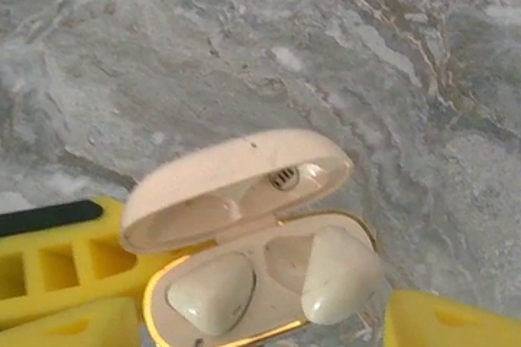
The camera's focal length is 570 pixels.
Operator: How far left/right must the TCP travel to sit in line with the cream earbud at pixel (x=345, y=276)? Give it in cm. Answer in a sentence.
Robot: The side offset from the fingertips to the cream earbud at pixel (x=345, y=276) works out to 1.7 cm right.
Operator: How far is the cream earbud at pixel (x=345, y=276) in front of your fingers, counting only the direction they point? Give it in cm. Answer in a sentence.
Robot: The forward offset of the cream earbud at pixel (x=345, y=276) from the gripper's fingertips along the gripper's pointing direction is 1.7 cm.
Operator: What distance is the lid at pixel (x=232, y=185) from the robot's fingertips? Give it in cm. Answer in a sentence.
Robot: Right now, the lid at pixel (x=232, y=185) is 3.1 cm from the gripper tips.
